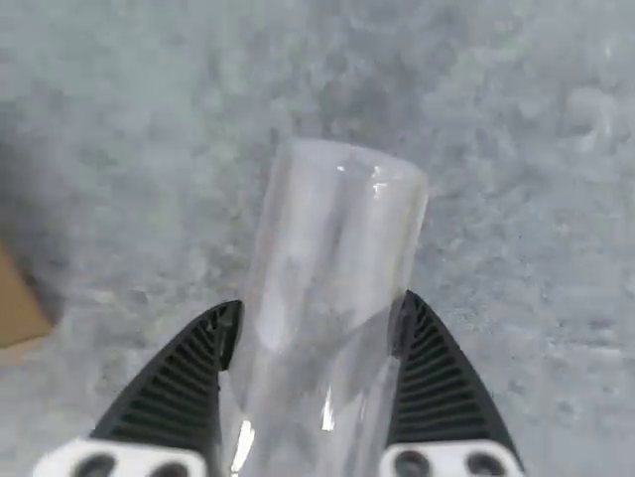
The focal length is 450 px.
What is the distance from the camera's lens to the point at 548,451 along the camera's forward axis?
0.582 feet

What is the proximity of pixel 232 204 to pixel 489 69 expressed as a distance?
118 mm

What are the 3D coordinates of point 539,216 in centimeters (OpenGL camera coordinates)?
(8.5, 0.9, -18.0)

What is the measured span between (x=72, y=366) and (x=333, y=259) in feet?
0.41

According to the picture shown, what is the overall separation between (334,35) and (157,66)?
0.07 m

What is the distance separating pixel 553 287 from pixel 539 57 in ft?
0.30

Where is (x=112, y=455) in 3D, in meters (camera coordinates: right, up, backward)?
(-0.035, -0.035, -0.073)

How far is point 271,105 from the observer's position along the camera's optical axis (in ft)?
0.60

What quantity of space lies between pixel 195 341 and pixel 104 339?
0.307 feet

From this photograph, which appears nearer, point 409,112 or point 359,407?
point 359,407

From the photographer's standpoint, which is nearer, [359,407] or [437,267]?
[359,407]

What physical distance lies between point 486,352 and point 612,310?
0.05 m

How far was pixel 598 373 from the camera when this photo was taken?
178mm

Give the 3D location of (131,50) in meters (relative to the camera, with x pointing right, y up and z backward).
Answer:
(-0.081, 0.078, -0.186)

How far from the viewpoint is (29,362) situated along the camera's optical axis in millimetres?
182

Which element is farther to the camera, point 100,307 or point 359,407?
point 100,307

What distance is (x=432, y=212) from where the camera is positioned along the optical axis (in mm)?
181

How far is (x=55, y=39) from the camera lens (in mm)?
188

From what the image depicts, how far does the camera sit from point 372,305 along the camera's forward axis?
13.5 cm

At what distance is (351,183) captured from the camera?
0.432 ft

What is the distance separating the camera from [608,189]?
180 millimetres
